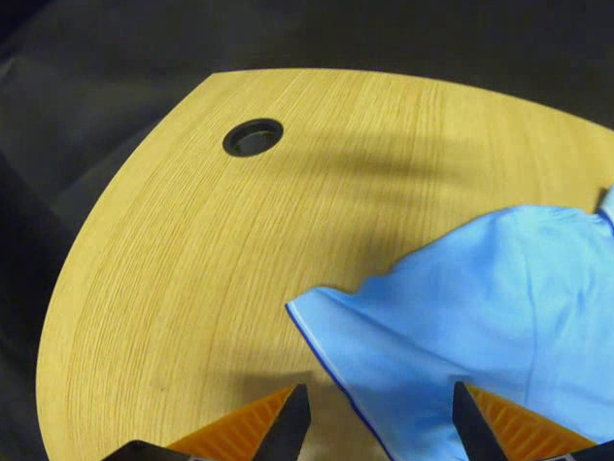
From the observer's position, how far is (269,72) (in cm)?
33.2

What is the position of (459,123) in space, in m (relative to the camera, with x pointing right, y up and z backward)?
(0.130, 0.115, -0.242)

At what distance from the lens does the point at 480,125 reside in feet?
0.780

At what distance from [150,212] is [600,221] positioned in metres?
0.373

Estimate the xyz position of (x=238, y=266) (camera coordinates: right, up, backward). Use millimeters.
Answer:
(-45, -25, -196)

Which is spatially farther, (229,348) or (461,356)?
(229,348)

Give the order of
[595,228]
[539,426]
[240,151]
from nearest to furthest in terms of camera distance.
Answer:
[539,426], [595,228], [240,151]

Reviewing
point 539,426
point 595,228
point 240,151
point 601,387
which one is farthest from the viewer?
point 240,151

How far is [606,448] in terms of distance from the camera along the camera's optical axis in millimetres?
34

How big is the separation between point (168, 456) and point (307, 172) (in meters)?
0.214

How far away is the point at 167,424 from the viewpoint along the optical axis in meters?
0.145

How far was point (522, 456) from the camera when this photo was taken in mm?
54

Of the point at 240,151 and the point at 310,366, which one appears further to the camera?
the point at 240,151

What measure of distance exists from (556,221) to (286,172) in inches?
8.24

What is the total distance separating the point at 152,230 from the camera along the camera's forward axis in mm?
232

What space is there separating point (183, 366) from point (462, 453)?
6.77 inches

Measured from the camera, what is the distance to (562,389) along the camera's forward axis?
0.367 ft

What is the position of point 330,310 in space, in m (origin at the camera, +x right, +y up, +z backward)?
(0.012, -0.050, -0.167)

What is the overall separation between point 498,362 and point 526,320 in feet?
0.115

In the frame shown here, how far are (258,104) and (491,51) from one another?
9.22 inches

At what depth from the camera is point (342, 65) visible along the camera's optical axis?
0.986 feet

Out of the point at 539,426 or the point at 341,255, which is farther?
the point at 341,255

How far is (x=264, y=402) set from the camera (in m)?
0.122
